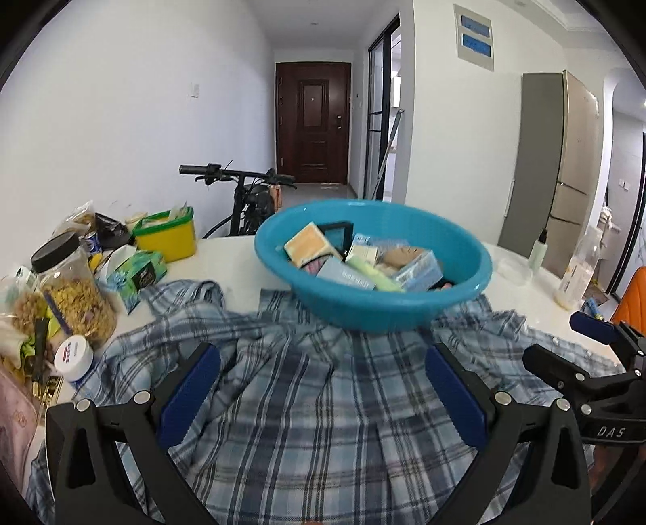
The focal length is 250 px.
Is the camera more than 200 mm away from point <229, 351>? Yep
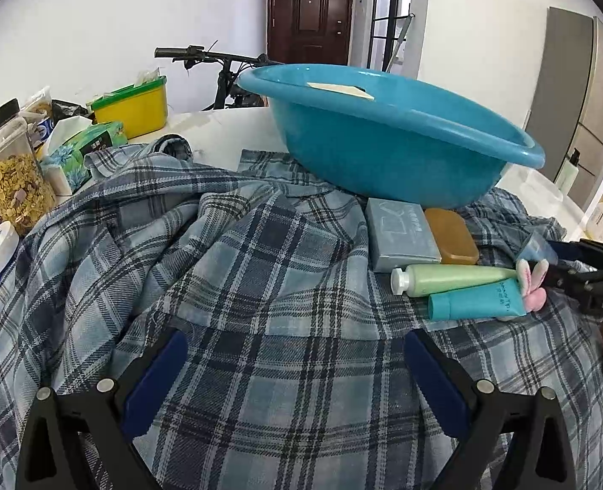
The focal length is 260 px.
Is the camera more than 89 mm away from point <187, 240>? Yep
